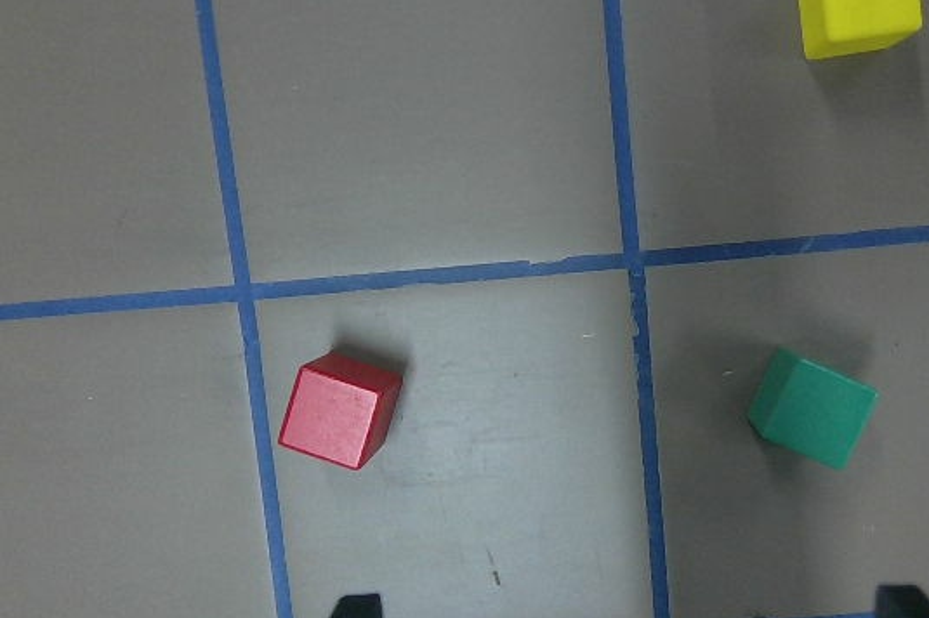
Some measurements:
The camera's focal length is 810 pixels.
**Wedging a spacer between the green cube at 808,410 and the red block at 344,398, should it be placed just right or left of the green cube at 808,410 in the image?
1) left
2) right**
1

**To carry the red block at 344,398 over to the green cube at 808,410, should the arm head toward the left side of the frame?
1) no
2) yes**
1

